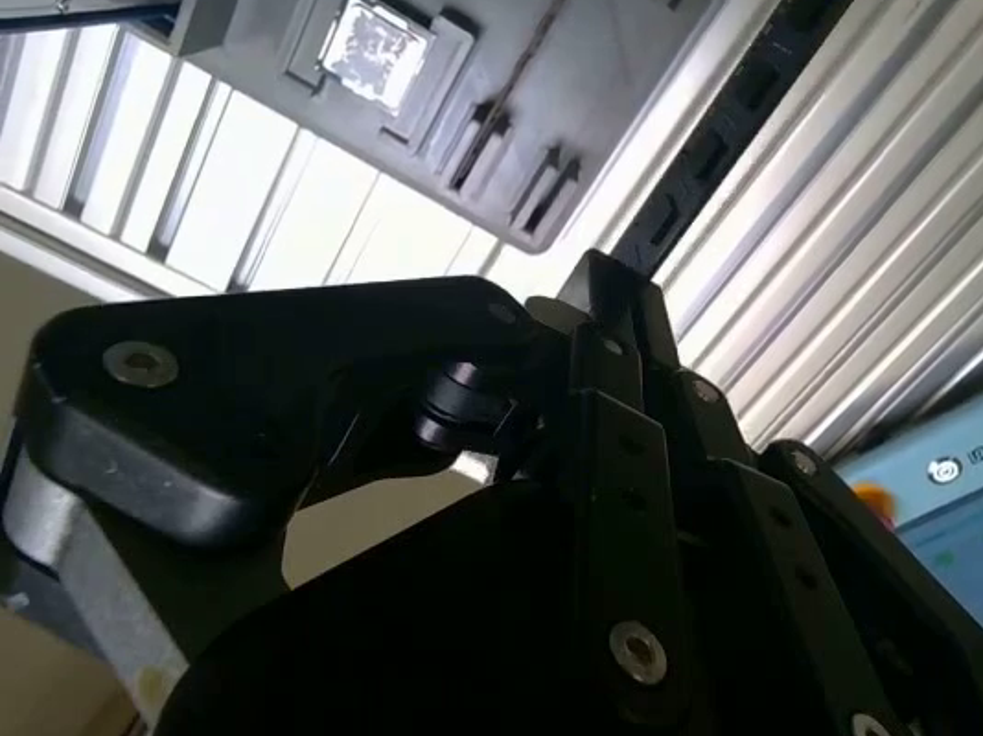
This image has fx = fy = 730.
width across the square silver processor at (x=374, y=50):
4 centimeters.
